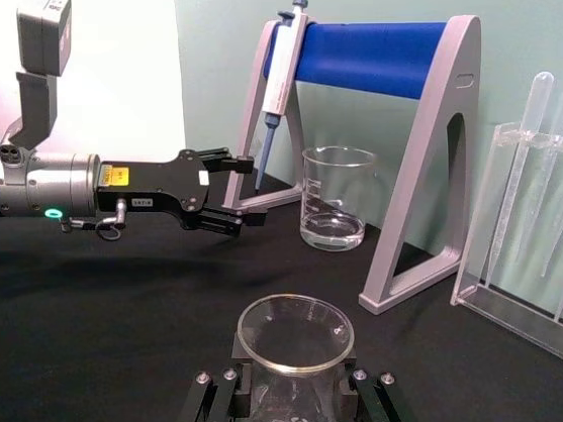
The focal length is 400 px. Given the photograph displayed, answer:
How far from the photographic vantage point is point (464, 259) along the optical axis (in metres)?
0.403

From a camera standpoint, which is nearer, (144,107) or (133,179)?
(133,179)

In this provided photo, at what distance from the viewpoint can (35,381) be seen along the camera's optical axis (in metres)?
0.301

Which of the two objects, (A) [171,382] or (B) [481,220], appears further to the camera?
(B) [481,220]

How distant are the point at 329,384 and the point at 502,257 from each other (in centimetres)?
37.5

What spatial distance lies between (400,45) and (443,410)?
12.63 inches

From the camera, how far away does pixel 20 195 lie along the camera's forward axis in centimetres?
31.6

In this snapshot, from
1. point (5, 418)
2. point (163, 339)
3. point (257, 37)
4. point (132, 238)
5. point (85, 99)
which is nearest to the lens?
point (5, 418)

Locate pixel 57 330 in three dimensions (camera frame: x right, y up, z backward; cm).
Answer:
(-20.5, -11.0, -35.5)

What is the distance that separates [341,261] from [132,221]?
0.304m

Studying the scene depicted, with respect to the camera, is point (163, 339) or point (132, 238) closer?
point (163, 339)

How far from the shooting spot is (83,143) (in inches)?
38.13

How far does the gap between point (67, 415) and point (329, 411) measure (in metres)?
0.228

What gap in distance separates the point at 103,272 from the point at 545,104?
1.514ft

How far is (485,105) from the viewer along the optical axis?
0.429m

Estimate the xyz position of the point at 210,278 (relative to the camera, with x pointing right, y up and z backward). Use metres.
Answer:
(-0.079, -0.075, -0.442)

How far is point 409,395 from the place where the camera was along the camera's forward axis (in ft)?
0.999

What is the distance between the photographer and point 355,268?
18.80 inches

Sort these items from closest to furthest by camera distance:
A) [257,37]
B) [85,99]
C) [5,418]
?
[5,418]
[257,37]
[85,99]

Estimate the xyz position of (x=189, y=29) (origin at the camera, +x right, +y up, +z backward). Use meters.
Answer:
(-0.216, 0.425, -0.931)

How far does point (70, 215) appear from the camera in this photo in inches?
13.44

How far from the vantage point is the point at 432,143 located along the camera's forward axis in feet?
1.176

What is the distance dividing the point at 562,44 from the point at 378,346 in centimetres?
31.6
